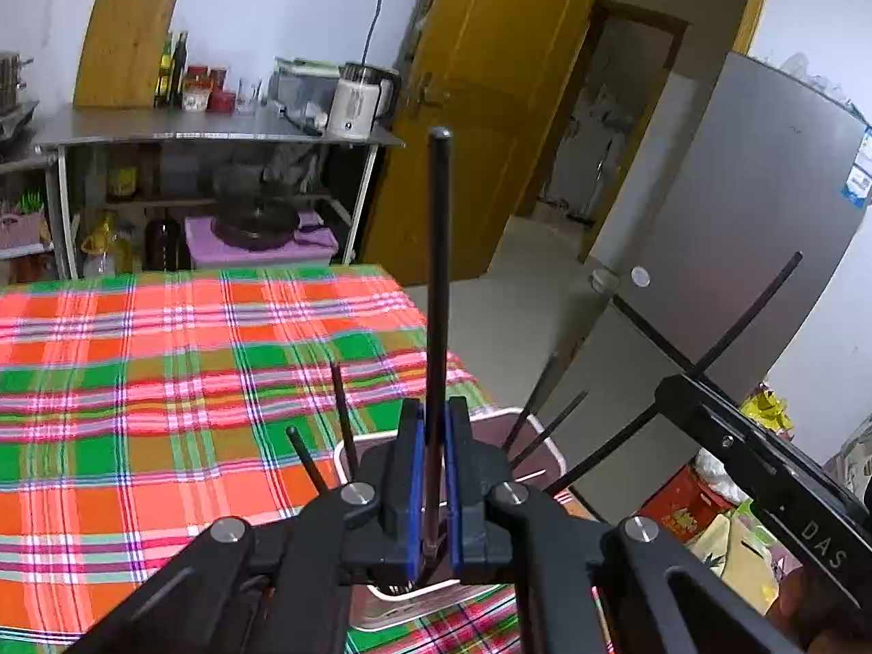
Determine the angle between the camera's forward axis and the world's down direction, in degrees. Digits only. 55
